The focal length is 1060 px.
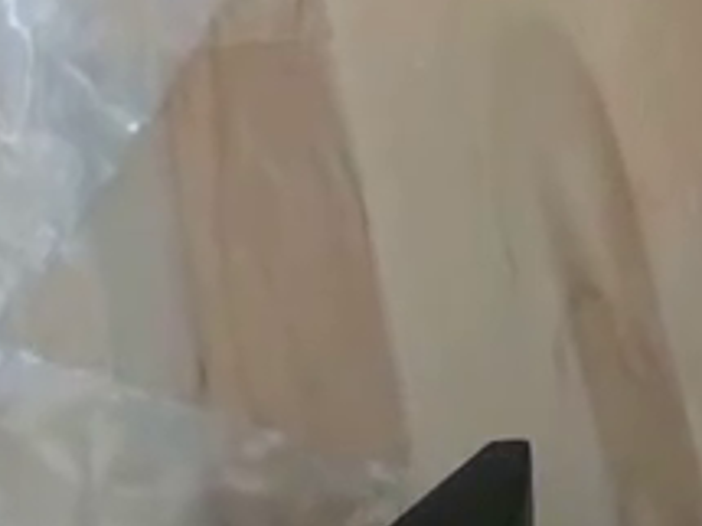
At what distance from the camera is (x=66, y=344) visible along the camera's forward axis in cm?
15.7

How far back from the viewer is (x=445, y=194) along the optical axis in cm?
16.7

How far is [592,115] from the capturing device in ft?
0.567

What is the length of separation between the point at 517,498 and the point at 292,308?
77 millimetres

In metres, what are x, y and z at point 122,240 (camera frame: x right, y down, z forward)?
(-0.032, -0.003, 0.161)

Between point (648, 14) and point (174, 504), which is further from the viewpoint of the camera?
point (648, 14)

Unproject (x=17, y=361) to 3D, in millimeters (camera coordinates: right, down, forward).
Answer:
(-45, 14, 155)

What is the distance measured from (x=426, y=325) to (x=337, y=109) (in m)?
0.037

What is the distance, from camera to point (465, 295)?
0.534ft

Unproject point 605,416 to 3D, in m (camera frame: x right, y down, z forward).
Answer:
(0.039, 0.024, 0.159)

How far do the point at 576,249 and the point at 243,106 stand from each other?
56mm

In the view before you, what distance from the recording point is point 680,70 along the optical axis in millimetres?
177

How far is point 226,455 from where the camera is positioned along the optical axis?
153mm

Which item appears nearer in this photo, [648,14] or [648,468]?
[648,468]

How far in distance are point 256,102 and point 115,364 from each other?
0.148ft

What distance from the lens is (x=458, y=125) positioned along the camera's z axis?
17.1 centimetres

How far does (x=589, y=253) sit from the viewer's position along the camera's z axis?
166mm

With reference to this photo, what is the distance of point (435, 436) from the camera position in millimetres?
156

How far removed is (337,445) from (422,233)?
35 mm
